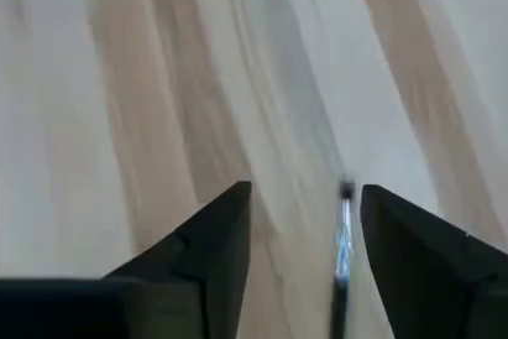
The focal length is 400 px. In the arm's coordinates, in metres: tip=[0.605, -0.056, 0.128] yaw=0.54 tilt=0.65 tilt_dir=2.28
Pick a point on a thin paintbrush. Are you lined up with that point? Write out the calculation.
Thin paintbrush: at (342, 230)
Where the gripper would land if lowered vertically: (316, 222)
Gap right in the image: about 0.014 m
Gap up in the image: about -0.004 m
Image right, in the arm's axes = (cos(yaw), sin(yaw)) = (cos(0.54), sin(0.54)) = (0.858, 0.514)
Image up, in the arm's axes = (-sin(yaw), cos(yaw)) = (-0.514, 0.858)
Move = gap right * image right + gap up * image up = 0.014 * (0.858, 0.514) + (-0.004) * (-0.514, 0.858) = (0.014, 0.004) m
New position = tip + move = (0.605, -0.056) + (0.014, 0.004) = (0.619, -0.052) m
Distance to move = sqrt(0.014^2 + 0.004^2) = 0.015 m
Lined up (within 0.02 m)? 0.015 < 0.02, so yes
